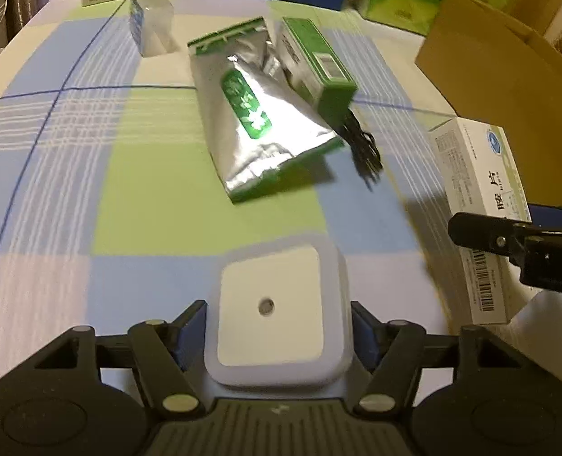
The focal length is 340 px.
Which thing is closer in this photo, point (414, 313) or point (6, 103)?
point (414, 313)

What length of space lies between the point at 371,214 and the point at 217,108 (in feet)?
0.438

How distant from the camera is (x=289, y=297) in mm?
127

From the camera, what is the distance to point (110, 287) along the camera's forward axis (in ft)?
0.541

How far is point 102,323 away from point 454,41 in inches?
17.43

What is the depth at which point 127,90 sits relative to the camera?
25.8 centimetres

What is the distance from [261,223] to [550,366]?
25.5cm

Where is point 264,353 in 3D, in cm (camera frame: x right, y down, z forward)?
(-0.6, 4.6, 11.9)

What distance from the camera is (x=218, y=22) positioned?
356 millimetres

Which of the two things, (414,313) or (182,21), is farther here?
(182,21)

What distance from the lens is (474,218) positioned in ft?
0.507

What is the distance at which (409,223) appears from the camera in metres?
0.235

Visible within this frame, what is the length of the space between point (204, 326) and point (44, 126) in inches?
8.71

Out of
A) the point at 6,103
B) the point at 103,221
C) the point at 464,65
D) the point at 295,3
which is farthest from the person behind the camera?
the point at 295,3

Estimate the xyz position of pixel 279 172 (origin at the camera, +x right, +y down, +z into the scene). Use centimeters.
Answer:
(-0.1, -3.6, 21.2)

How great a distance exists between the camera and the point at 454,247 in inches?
9.11

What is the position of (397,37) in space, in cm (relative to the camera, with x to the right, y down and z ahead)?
(18.5, -30.3, 44.9)

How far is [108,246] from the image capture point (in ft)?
0.584

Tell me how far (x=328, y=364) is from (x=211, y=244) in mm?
109

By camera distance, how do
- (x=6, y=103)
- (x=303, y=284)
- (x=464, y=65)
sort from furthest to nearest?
(x=464, y=65) → (x=6, y=103) → (x=303, y=284)

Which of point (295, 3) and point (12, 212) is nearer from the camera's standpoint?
point (12, 212)

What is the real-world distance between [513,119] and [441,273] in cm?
19.6

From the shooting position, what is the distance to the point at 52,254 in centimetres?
16.6
